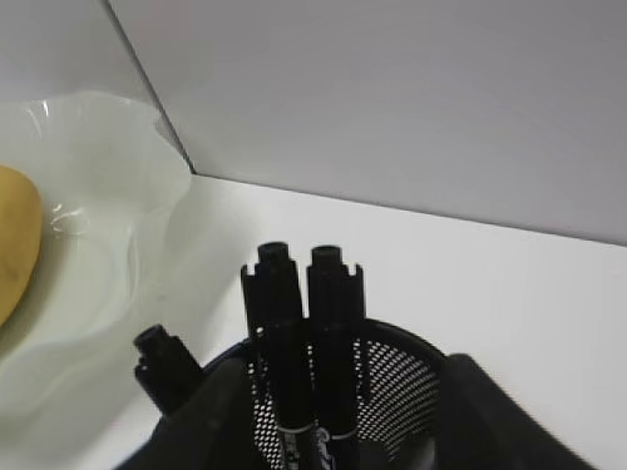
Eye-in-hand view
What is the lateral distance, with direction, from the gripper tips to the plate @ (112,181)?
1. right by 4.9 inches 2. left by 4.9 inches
2. left by 4.9 inches
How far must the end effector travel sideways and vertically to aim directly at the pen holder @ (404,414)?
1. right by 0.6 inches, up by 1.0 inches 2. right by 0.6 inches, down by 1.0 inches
2. right by 0.6 inches, down by 1.0 inches
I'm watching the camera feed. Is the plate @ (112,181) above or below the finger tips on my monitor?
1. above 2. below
1. above
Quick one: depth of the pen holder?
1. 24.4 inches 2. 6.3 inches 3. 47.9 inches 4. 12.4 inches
2. 6.3 inches
